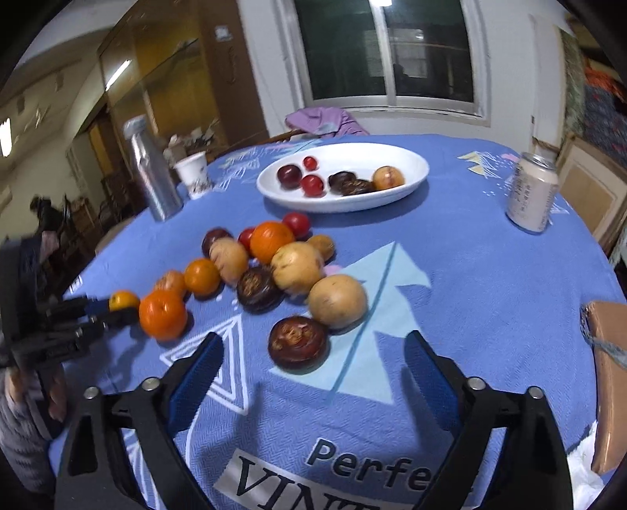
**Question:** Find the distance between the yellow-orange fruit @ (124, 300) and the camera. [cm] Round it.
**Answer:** The distance between the lens and the yellow-orange fruit @ (124, 300) is 18 centimetres.

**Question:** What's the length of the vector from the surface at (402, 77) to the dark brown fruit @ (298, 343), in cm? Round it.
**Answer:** Between the surface at (402, 77) and the dark brown fruit @ (298, 343), the distance is 154 centimetres.

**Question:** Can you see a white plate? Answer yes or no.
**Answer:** yes

